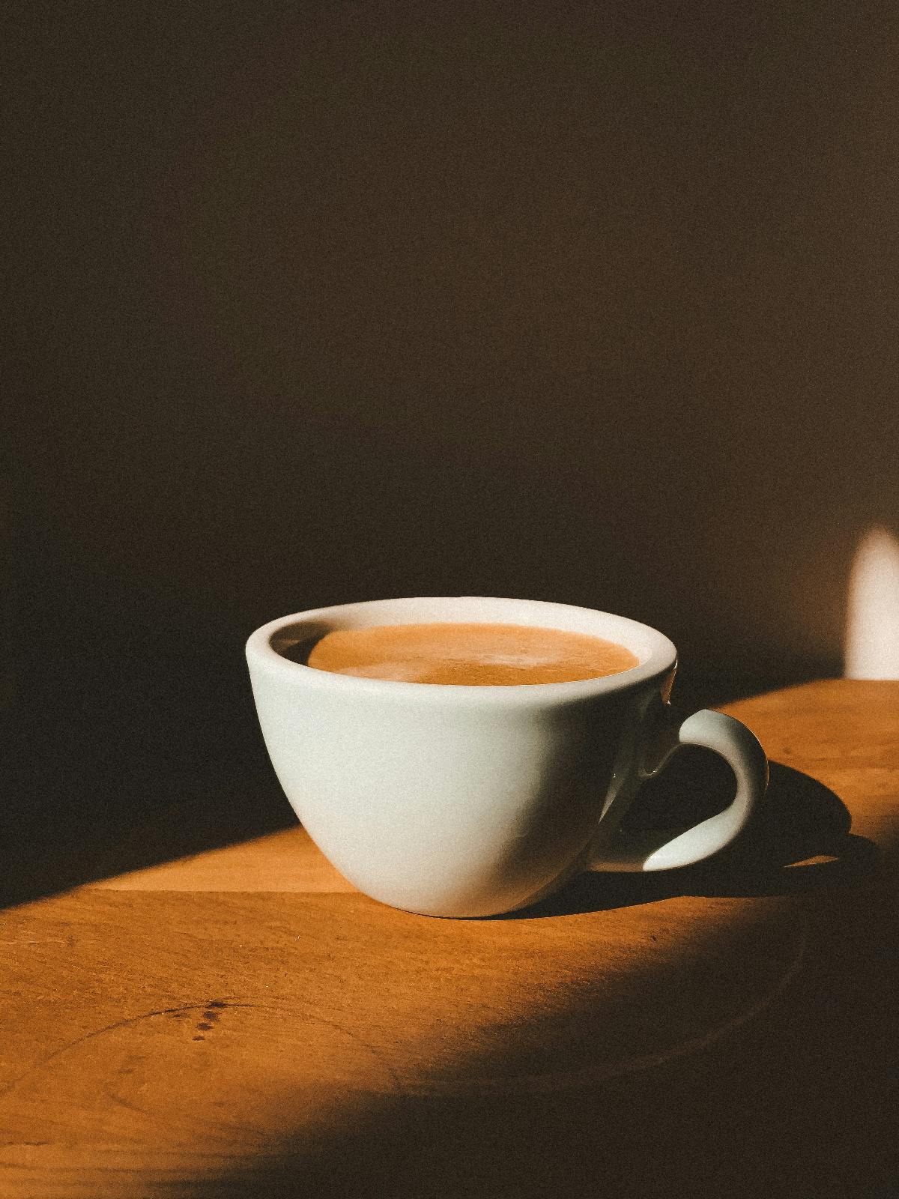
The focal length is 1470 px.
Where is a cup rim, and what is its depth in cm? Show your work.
Position in the image: (465, 693)
Edge pixels: (246, 647), (674, 653)
Span in the image = sqrt((674 - 246)^2 + (653 - 647)^2) = 428 px
True span: about 9.9 cm
Distance from the camera = focal length * true span / span in the image = 1470 * 9.9 / 428 = 34.0 cm
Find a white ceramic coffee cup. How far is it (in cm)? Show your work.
Position in the image: (485, 761)
Edge pixels: (265, 740), (765, 787)
Span in the image = sqrt((765 - 265)^2 + (787 - 740)^2) = 502 px
True span: about 11.4 cm
Distance from the camera = focal length * true span / span in the image = 1470 * 11.4 / 502 = 33.4 cm
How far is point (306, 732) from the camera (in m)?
0.34
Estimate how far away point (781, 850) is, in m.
0.39
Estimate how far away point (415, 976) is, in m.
0.33
